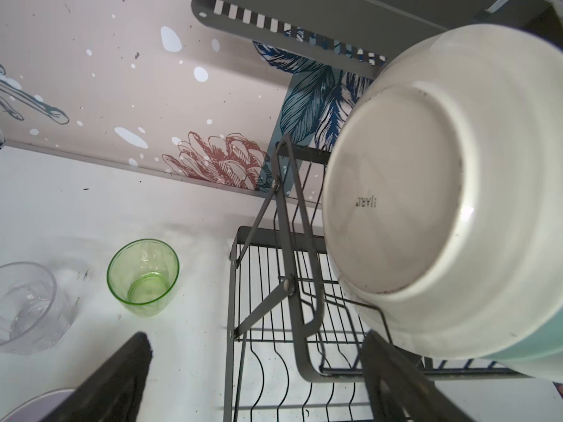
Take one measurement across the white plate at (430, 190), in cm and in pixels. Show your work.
Actual size ≈ 17.6 cm
Edge pixels: (457, 28), (457, 359)
Size in pixels = 359 − 28 = 331 px
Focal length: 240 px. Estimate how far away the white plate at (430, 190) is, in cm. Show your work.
Distance = focal length × actual size / size in pixels = 240 × 17.6 / 331 = 12.8 cm
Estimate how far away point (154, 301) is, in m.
0.281
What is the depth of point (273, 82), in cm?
41.5
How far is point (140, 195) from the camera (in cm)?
47.0
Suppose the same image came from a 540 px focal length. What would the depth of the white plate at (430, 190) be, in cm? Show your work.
Distance = focal length × actual size / size in pixels = 540 × 17.6 / 331 = 28.7 cm
